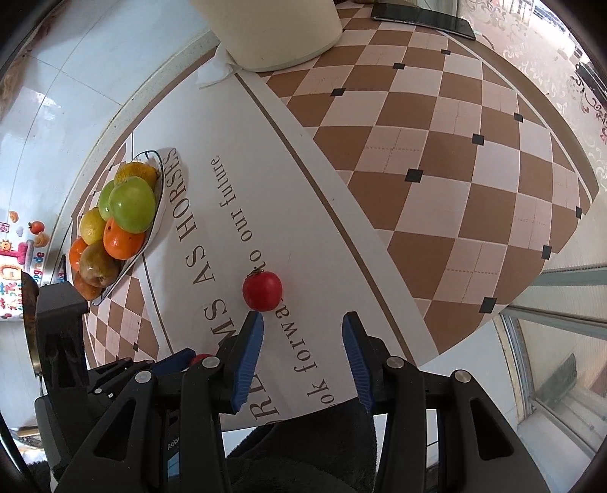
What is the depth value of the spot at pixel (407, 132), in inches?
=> ~6.7 inches
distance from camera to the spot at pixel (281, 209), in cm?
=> ~19.8 centimeters
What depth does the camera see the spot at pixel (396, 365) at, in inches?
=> ~2.8 inches
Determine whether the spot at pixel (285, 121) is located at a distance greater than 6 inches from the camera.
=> yes
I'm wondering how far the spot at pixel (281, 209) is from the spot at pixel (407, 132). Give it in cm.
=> ~13.3 centimeters
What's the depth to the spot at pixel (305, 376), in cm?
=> ~17.6 centimeters
